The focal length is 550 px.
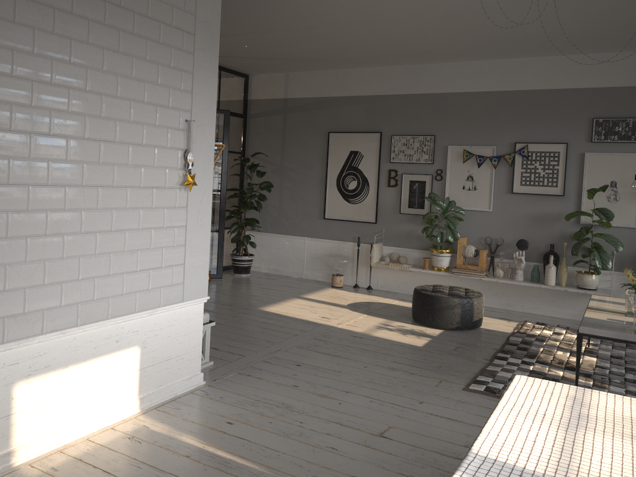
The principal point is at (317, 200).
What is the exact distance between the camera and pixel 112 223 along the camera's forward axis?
2.96 meters

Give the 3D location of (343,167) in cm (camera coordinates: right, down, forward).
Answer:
(36, -47, 766)

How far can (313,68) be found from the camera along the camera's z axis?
7.74m

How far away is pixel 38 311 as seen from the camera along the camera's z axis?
2.63m

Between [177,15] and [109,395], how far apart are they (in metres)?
2.22

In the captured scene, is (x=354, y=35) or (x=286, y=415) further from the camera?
(x=354, y=35)

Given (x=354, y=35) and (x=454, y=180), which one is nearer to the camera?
(x=354, y=35)

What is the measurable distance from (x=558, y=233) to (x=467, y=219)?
1042mm

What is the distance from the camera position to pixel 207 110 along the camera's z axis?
3561mm

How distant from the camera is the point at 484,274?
649 centimetres

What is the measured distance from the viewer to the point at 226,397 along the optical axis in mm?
3507

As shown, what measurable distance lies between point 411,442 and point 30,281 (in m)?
2.13

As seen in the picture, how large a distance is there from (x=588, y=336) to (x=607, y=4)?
8.97 feet

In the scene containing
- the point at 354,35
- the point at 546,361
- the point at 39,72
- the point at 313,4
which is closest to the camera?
the point at 39,72

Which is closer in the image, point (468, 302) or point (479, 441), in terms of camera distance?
point (479, 441)

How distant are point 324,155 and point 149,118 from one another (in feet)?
15.8

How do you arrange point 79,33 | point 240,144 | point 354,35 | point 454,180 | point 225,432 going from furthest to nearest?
point 240,144 > point 454,180 > point 354,35 > point 225,432 > point 79,33

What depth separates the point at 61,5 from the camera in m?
2.62

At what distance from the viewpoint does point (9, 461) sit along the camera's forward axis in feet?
8.35

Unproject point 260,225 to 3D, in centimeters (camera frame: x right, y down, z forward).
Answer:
(-82, 34, 782)

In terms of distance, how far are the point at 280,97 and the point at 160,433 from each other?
5949 mm

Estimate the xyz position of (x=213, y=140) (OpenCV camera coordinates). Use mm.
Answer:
(-689, -403, 3638)

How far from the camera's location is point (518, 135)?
21.5 ft
